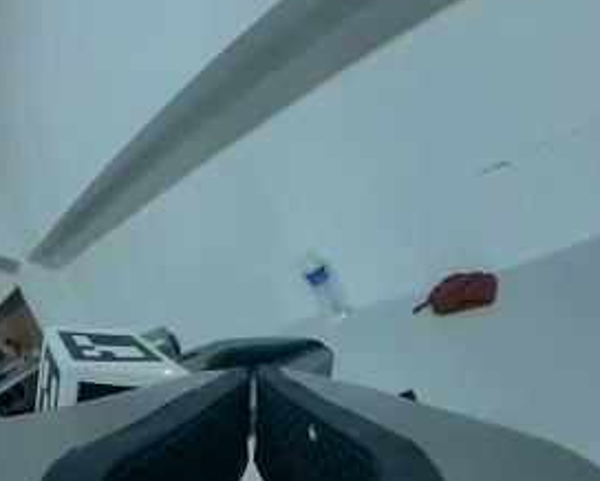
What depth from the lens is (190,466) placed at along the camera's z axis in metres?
0.077

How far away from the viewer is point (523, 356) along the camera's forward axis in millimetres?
469

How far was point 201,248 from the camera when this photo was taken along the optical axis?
1.003 metres

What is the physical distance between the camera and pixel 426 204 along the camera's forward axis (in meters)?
0.698

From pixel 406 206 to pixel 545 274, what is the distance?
309mm

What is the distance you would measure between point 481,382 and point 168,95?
0.808m

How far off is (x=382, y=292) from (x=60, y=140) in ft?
3.618

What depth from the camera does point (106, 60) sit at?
2.327ft

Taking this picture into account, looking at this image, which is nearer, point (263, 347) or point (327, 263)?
point (263, 347)

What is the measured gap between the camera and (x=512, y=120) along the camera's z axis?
57.1 cm

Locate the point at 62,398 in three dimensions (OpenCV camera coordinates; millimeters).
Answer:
(-110, 79, 129)

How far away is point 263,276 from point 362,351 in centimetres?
36.5

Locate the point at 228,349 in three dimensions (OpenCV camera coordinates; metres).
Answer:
(-0.055, 0.087, 0.255)

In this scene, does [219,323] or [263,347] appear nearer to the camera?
[263,347]

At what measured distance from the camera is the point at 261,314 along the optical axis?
100.5cm

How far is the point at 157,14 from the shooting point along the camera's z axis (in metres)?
0.601

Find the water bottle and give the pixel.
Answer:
(320,283)

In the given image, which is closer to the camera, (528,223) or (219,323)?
(528,223)
